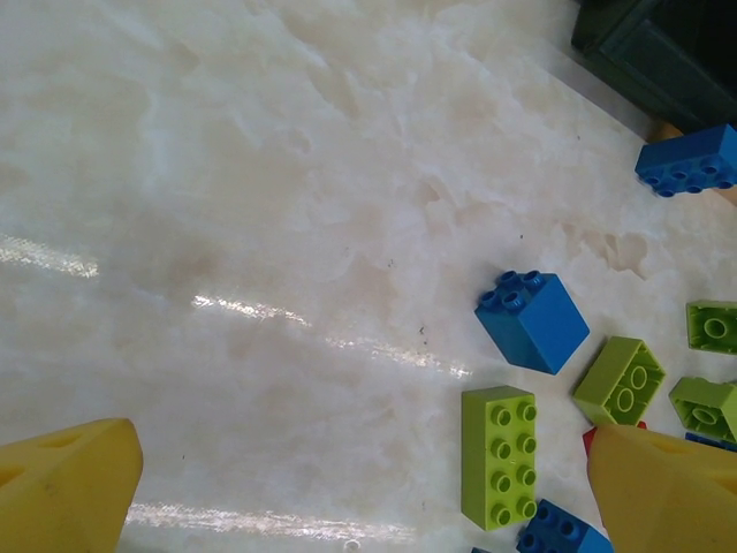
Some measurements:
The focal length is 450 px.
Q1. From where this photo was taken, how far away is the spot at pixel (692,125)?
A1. about 260 mm

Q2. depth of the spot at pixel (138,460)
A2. about 95 mm

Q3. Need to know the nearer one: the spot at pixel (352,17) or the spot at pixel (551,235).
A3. the spot at pixel (352,17)

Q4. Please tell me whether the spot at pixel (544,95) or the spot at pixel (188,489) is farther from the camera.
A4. the spot at pixel (544,95)

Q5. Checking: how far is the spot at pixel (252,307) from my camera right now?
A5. about 189 mm

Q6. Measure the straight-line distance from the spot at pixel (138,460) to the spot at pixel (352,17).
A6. about 198 mm

